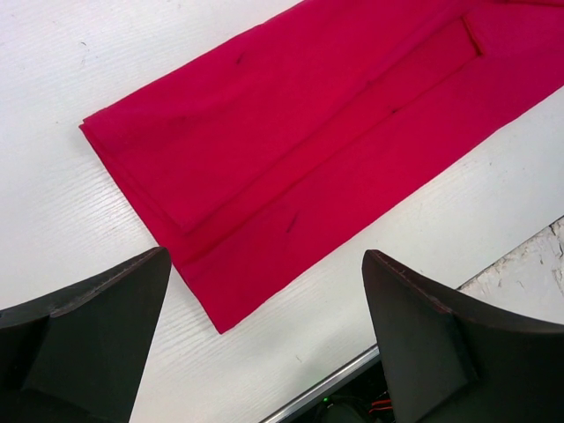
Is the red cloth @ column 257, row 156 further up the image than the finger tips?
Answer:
Yes.
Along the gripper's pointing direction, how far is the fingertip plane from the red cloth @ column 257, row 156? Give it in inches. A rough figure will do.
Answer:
7 in.
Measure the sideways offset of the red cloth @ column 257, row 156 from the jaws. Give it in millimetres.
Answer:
15 mm left.
